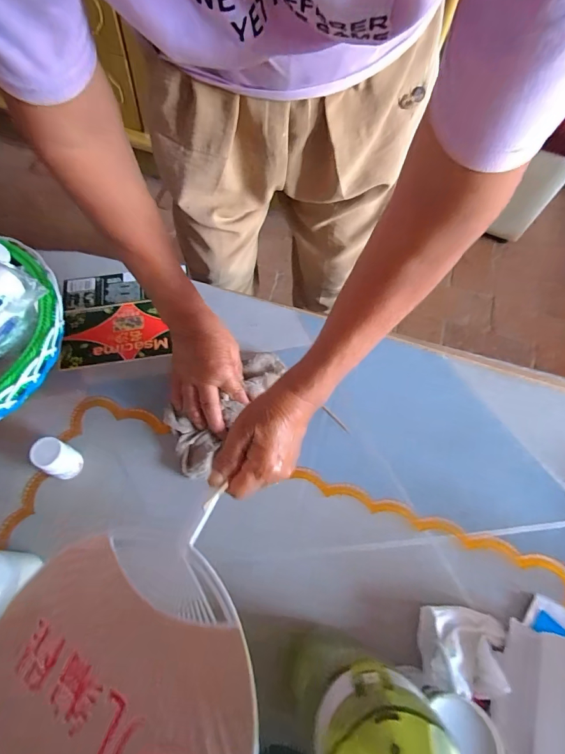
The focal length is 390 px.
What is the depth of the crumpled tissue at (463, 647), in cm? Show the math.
Endpoints: (467, 607), (467, 699)
Physical span ≈ 8.1 cm
Span in pixels = 699 - 607 = 92 px
Depth = focal length · physical span / span in pixels = 390 · 8.1 / 92 = 34.3 cm
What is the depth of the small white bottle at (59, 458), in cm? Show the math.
Endpoints: (33, 443), (79, 474)
Physical span ≈ 5.9 cm
Span in pixels = √((79 - 33)² + (474 - 443)²) = 55 px
Depth = focal length · physical span / span in pixels = 390 · 5.9 / 55 = 41.8 cm
